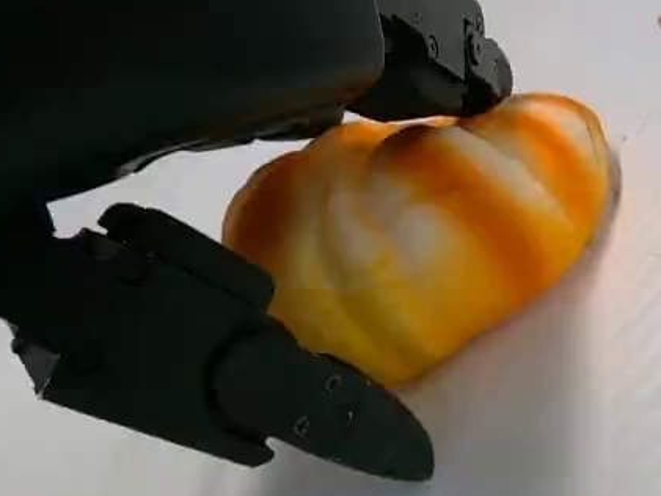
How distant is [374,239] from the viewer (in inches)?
5.09

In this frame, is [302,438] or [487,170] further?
[487,170]

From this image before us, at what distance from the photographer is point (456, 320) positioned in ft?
0.431

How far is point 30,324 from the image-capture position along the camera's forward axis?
7.8 centimetres

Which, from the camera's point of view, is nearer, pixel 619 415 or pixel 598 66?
pixel 619 415

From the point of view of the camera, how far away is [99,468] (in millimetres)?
201

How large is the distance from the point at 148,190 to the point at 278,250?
242mm

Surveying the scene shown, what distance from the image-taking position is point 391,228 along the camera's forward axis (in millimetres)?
129

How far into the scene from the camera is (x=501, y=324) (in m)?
0.142

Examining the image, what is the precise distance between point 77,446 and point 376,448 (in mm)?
149

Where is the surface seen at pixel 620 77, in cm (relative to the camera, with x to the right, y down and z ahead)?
(8.7, -5.1, 17.7)

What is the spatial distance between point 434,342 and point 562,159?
0.050 meters

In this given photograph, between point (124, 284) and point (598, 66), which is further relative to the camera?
point (598, 66)

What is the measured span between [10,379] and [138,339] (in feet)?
0.796

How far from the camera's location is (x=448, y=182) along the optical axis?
130mm

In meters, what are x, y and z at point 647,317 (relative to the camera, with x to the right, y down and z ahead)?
(0.064, 0.014, 0.120)

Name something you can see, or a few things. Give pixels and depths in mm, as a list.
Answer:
- bread (424, 233): 128 mm

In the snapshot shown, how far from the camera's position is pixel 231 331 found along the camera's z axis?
0.092 metres
